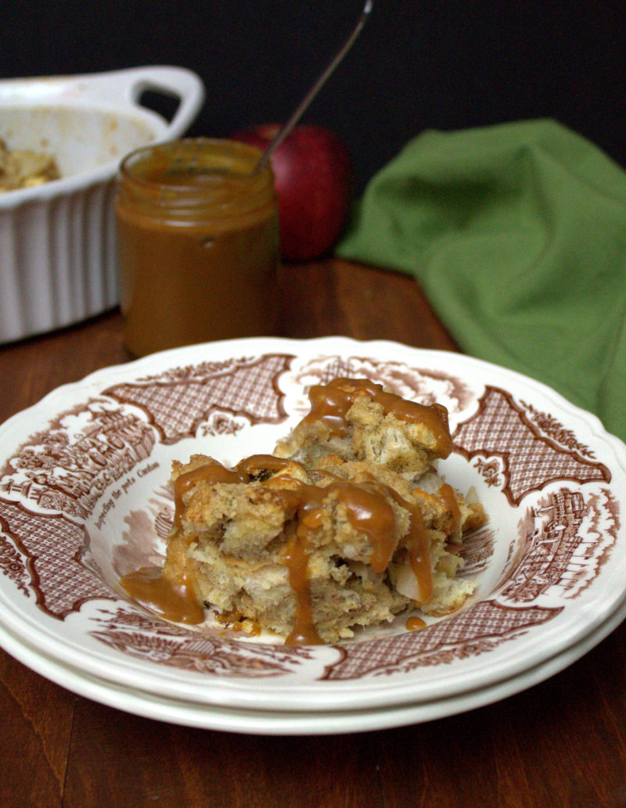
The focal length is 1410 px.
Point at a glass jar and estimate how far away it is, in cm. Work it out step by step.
Pixel: (196, 245)
Endpoints: (192, 342), (199, 138)
Apparent size = √((199 - 192)² + (342 - 138)²) = 204 px
True size ≈ 8.9 cm
Depth = focal length · true size / apparent size = 1410 · 8.9 / 204 = 61.5 cm
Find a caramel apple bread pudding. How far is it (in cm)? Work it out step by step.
Pixel: (323, 522)
Endpoints: (127, 587), (444, 483)
Apparent size = √((444 - 127)² + (587 - 483)²) = 334 px
True size ≈ 10.9 cm
Depth = focal length · true size / apparent size = 1410 · 10.9 / 334 = 46.0 cm
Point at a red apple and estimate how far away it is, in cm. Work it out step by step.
Pixel: (307, 187)
Endpoints: (294, 128), (321, 254)
Apparent size = √((321 - 294)² + (254 - 128)²) = 129 px
True size ≈ 6.8 cm
Depth = focal length · true size / apparent size = 1410 · 6.8 / 129 = 74.3 cm
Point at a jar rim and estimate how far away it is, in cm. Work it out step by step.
Pixel: (202, 168)
Endpoints: (120, 171), (273, 177)
Apparent size = √((273 - 120)² + (177 - 171)²) = 153 px
True size ≈ 6.8 cm
Depth = focal length · true size / apparent size = 1410 · 6.8 / 153 = 62.7 cm
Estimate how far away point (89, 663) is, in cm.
40.4
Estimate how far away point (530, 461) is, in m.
0.52
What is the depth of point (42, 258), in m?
0.65
